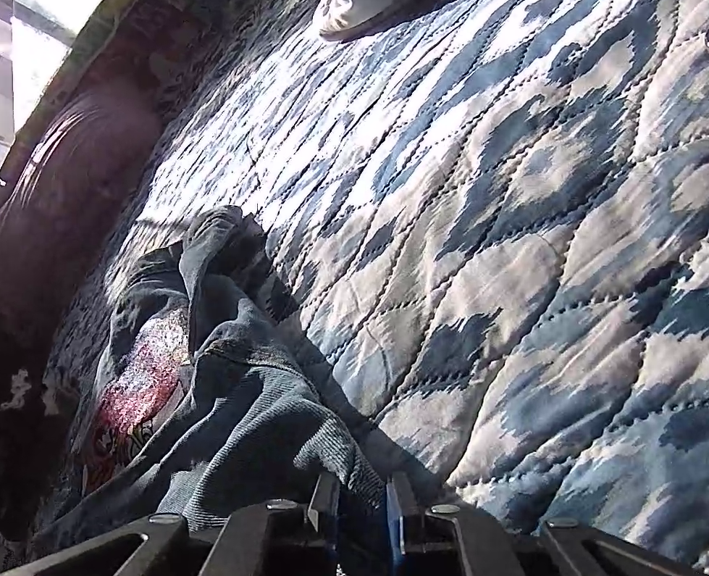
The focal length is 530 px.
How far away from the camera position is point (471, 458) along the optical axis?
6.34 inches

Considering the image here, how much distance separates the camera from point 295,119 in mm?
473

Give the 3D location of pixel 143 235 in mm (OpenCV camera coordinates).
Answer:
(-331, -89, 804)

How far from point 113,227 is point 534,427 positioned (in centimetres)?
122.8

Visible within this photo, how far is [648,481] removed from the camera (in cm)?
11.5

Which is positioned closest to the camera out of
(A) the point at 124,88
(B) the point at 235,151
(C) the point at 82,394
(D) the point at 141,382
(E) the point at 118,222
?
(D) the point at 141,382

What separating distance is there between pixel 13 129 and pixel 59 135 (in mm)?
548

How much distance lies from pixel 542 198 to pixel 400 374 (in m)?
0.085

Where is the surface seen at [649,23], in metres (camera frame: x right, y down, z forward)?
(0.126, -0.120, 0.190)

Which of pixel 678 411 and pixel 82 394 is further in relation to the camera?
pixel 82 394

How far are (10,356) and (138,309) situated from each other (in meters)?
1.594

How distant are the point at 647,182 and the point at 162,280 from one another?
1.126 ft

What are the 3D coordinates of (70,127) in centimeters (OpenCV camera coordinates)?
(-77.1, -46.0, 129.5)

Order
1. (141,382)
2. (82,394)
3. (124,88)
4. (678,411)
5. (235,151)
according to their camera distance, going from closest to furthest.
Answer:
1. (678,411)
2. (141,382)
3. (235,151)
4. (82,394)
5. (124,88)

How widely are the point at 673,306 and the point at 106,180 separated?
4.486 ft

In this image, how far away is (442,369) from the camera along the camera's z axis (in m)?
0.188

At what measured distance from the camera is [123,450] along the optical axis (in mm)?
315

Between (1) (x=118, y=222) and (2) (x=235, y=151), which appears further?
(1) (x=118, y=222)

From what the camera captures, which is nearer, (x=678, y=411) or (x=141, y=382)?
(x=678, y=411)

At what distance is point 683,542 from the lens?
101mm

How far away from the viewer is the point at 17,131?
5.195 feet

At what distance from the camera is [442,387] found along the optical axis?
18.4 cm

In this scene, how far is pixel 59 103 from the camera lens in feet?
5.192
